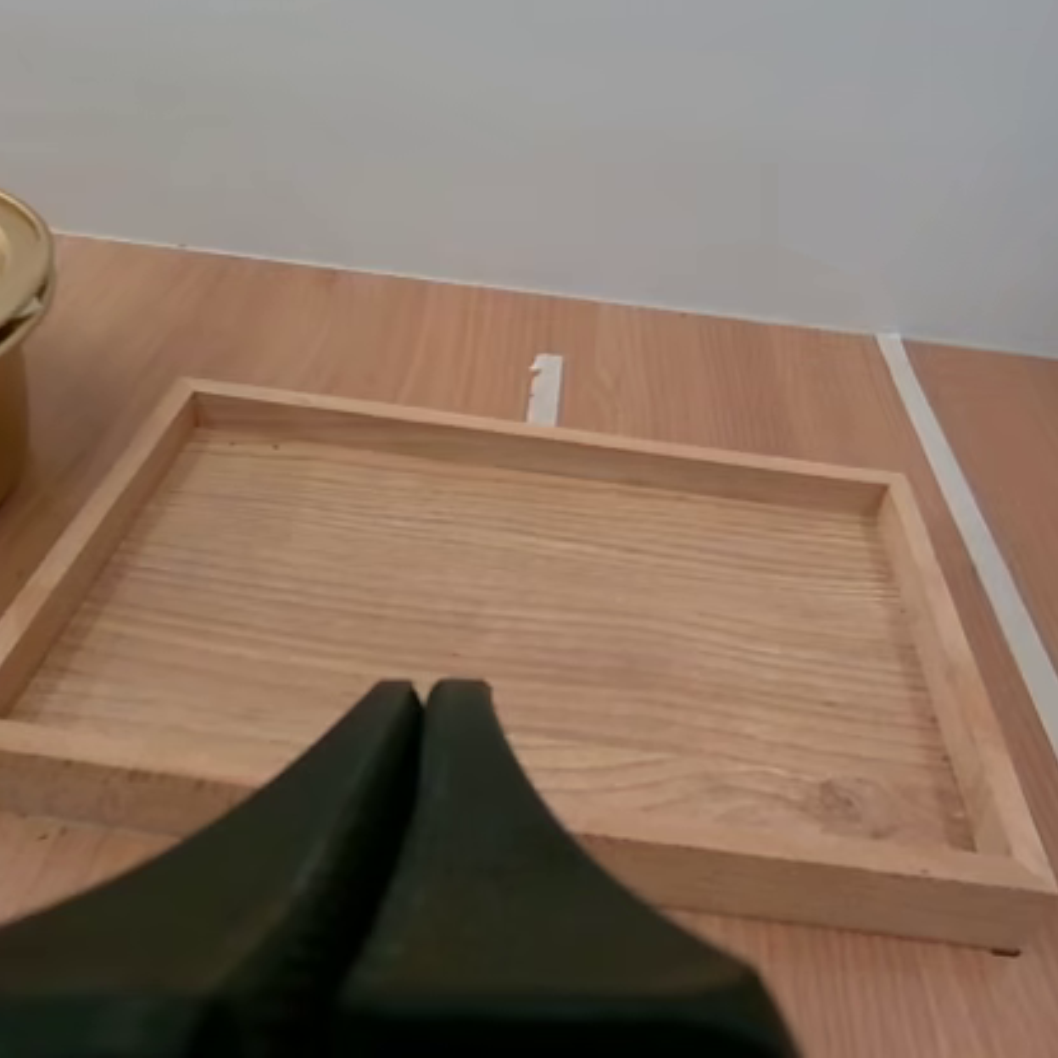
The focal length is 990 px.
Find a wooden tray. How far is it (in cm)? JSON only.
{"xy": [484, 601], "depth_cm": 29.8}
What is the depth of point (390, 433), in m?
0.35
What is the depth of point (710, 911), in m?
0.23
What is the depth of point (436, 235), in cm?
47.3
